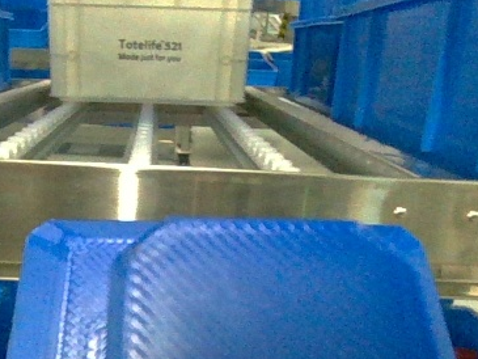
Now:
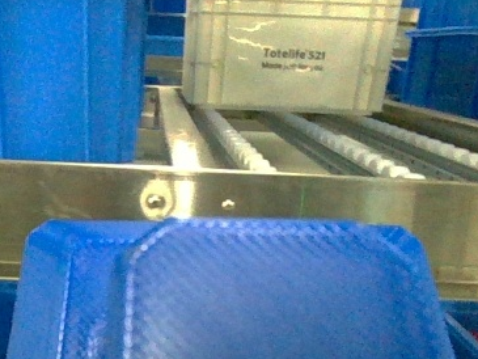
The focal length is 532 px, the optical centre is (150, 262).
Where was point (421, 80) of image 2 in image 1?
[301, 71]
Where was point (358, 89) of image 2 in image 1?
[217, 80]
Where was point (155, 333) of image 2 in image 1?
moved
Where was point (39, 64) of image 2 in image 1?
out of view
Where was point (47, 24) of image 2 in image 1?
out of view
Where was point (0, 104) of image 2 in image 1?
out of view
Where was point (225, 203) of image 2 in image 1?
out of view
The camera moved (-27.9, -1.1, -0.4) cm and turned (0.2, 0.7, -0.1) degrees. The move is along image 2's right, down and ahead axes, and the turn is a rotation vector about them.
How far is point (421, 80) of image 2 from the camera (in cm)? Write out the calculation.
Same point in image 1: (301, 71)
Lens distortion: small
With the camera's turn undone = (301, 71) rotated by (-0.2, -0.7, 0.1) degrees = (294, 74)
Shift in x = 294 − 421 = -127 px
Pixels from centre = 294 − 150 = 144 px
Depth = (focal length × move right − pixels from centre × move ahead) / shift = (532 × (-27.9) − 144 × (-0.4)) / (-127) = (-14842.8 − (-57.6)) / (-127) = -14785.2 / (-127) = 116.4 cm
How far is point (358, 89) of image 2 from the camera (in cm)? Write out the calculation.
Same point in image 1: (217, 80)
Lens distortion: small
With the camera's turn undone = (217, 80) rotated by (-0.2, -0.7, 0.1) degrees = (211, 82)
Shift in x = 211 − 358 = -147 px
Pixels from centre = 211 − 150 = 61 px
Depth = (focal length × move right − pixels from centre × move ahead) / shift = (532 × (-27.9) − 61 × (-0.4)) / (-147) = (-14842.8 − (-24.4)) / (-147) = -14818.4 / (-147) = 100.8 cm
